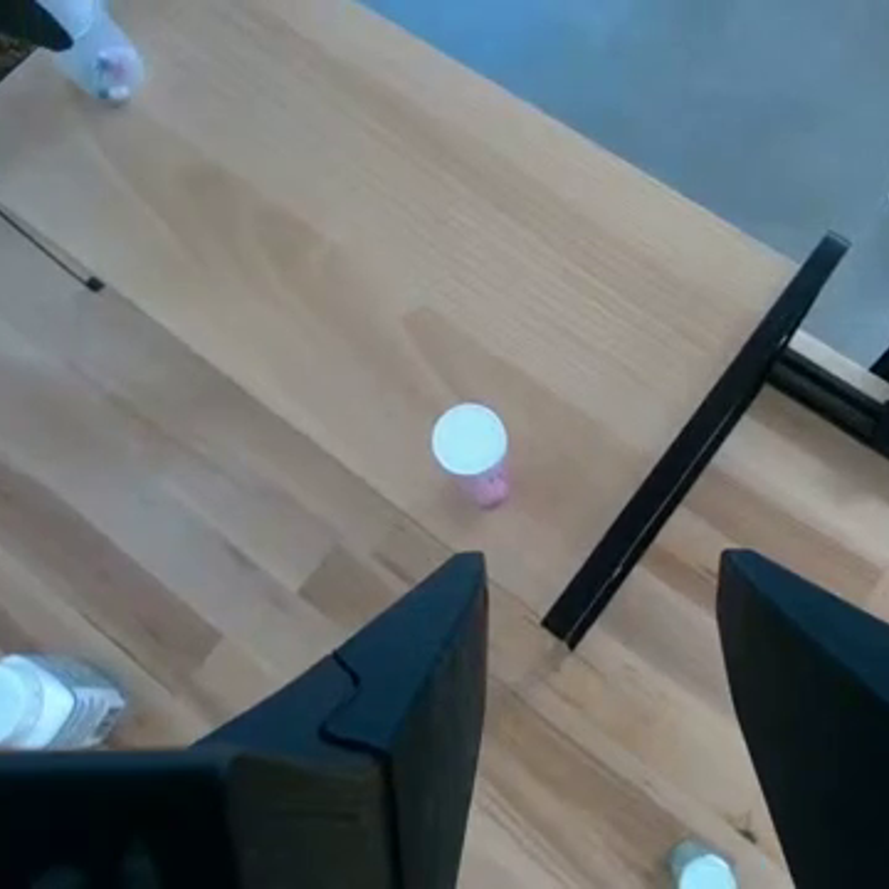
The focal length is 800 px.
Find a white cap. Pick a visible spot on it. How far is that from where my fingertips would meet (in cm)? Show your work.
Where the fingertips would meet: pixel (618, 584), depth ~ 10.9 cm
White cap: pixel (470, 433), depth ~ 28.4 cm
Forward = object depth - fingertip depth = 28.4 - 10.9 = 17.5 cm
Right of the fingertips ~ -3.5 cm
Down from the fingertips ~ -2.4 cm
Straight-line distance = sqrt(forward**2 + right**2 + down**2) = sqrt(17.5**2 + (-3.5)**2 + (-2.4)**2) = 18.0 cm
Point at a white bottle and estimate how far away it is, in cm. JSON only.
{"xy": [33, 702], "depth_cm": 39.3}
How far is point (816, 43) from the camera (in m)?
1.631
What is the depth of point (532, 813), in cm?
44.6
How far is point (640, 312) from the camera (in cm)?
36.1
